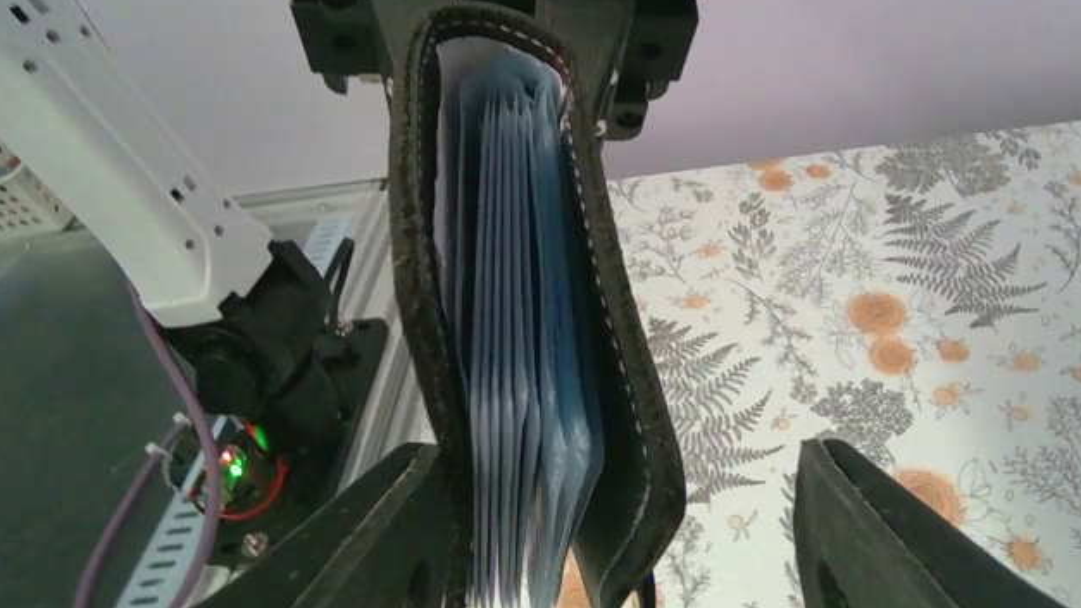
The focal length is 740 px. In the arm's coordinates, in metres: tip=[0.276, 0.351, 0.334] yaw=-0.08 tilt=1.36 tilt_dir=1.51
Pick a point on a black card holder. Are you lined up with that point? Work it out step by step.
Black card holder: pixel (637, 505)
Going straight down, the gripper lands at: (631, 481)
Gap right in the picture ≈ 0.002 m
Gap up in the picture ≈ -0.007 m
Picture right, in the arm's axes = (cos(yaw), sin(yaw)) = (cos(-0.08), sin(-0.08)) = (0.997, -0.080)
Picture up, in the arm's axes = (-sin(yaw), cos(yaw)) = (0.080, 0.997)
Move = gap right × picture right + gap up × picture up = 0.002 × (0.997, -0.080) + (-0.007) × (0.080, 0.997) = (0.001, -0.007) m
Target = tip + move = (0.276, 0.351) + (0.001, -0.007) = (0.277, 0.344) m
Length of the move = √(0.001² + (-0.007)²) = 0.007 m
Lined up (within 0.02 m)? 0.007 < 0.02, so yes
